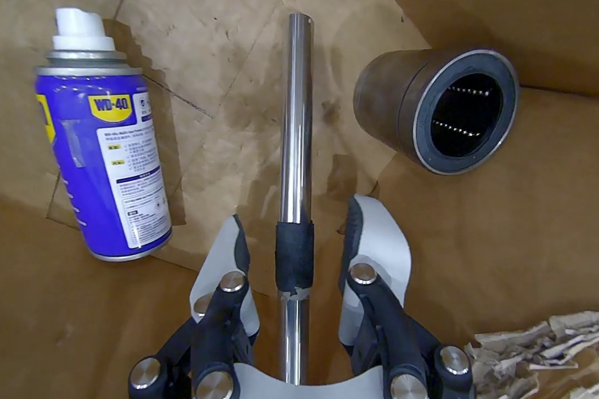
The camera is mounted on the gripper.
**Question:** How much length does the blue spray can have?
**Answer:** Approximately 0.119 metres

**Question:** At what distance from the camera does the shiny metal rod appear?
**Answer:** Approximately 0.103 metres

